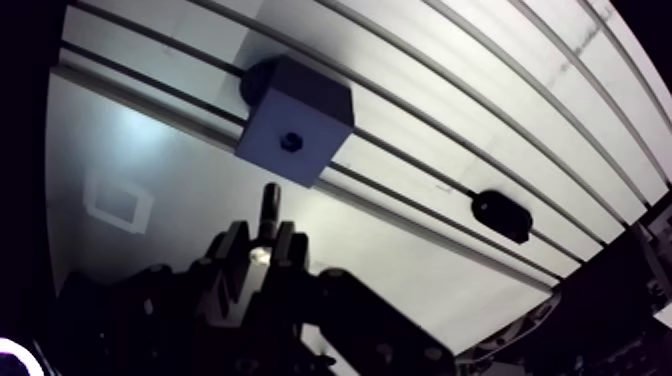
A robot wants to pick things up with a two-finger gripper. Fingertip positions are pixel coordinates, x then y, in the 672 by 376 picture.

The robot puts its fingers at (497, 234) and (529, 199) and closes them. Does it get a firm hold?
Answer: Yes

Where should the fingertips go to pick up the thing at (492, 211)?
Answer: [[480, 231], [531, 197]]

